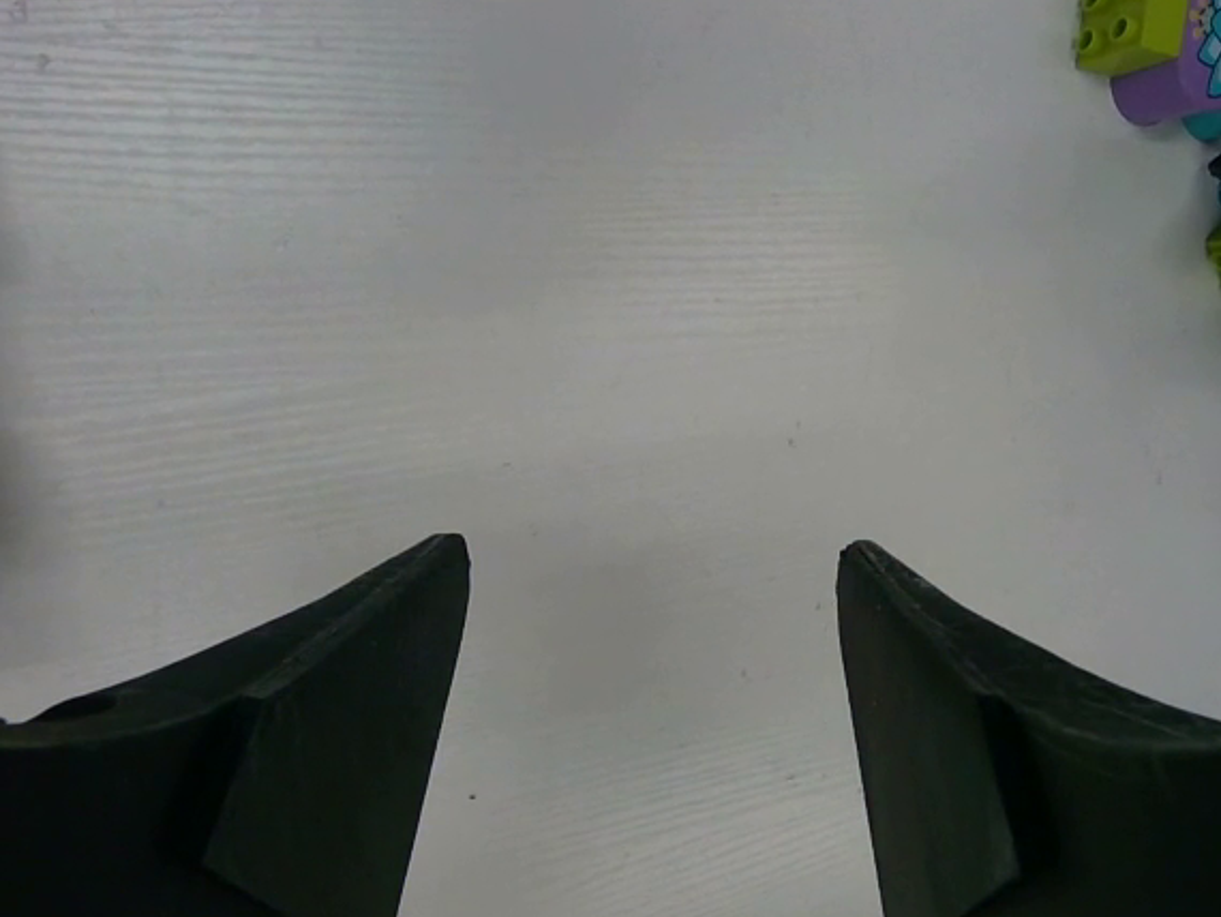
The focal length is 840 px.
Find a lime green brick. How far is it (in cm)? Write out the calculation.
Position in the image: (1136, 9)
Endpoints: (1081, 11), (1185, 22)
Apparent size = sqrt((1185 - 1081)^2 + (22 - 11)^2) = 105 px
True size: about 3.7 cm
Depth = focal length * true size / apparent size = 840 * 3.7 / 105 = 29.6 cm
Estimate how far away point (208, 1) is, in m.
0.23
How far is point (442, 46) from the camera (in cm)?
25.1
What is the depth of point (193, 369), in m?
0.24
